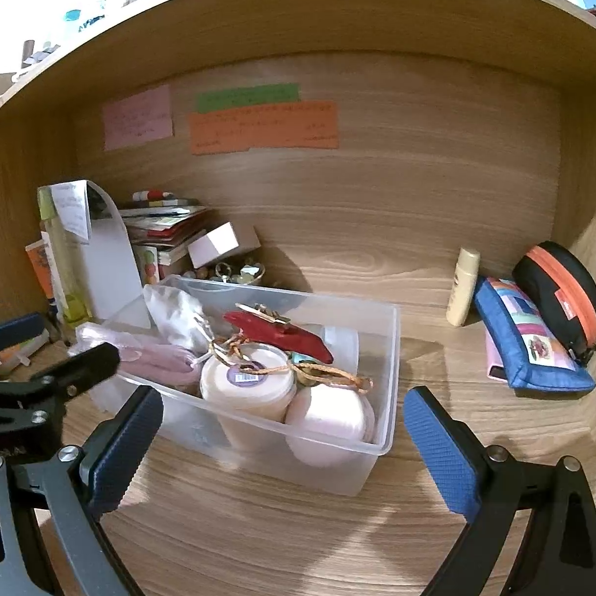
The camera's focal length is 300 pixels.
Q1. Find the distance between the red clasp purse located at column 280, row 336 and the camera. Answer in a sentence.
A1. The z-distance from the camera to the red clasp purse located at column 280, row 336 is 0.202 m.

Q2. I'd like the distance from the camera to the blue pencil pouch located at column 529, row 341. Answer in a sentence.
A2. The blue pencil pouch located at column 529, row 341 is at a depth of 0.217 m.

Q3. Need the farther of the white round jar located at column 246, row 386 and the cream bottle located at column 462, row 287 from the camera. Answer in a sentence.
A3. Seen from the camera, of the white round jar located at column 246, row 386 and the cream bottle located at column 462, row 287 the further one is the cream bottle.

